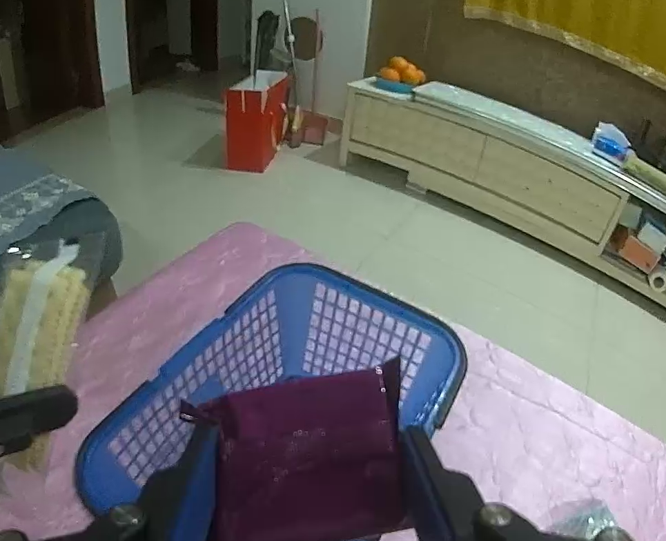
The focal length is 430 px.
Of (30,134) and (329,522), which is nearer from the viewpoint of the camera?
(329,522)

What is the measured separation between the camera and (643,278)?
128.8 centimetres

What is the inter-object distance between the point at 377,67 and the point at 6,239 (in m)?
1.741

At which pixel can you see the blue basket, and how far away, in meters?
(343, 319), 0.369 meters

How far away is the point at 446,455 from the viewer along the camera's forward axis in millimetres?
368

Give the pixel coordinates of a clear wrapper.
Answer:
[581, 522]

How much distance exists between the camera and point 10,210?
2.081 feet

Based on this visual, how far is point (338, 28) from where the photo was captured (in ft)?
5.824

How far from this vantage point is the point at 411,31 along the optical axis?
1.658 m

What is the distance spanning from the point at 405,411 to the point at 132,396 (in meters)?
0.236

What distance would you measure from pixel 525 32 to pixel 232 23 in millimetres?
2418

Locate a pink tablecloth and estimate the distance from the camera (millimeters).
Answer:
[619, 477], 349 millimeters

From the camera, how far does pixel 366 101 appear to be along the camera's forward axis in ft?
5.156

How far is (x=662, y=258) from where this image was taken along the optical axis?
1.237 metres

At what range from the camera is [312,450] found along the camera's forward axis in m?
0.102

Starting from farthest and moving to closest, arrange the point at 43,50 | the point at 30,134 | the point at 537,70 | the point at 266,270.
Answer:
the point at 43,50
the point at 30,134
the point at 537,70
the point at 266,270

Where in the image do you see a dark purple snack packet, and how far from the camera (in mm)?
(308, 464), 100 mm

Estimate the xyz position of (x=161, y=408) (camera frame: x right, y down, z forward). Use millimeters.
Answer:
(-121, 95, 269)

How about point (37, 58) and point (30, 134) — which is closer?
point (30, 134)

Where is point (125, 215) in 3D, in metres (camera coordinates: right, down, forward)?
(-0.748, -0.218, 1.408)

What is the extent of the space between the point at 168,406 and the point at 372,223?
1.251 metres
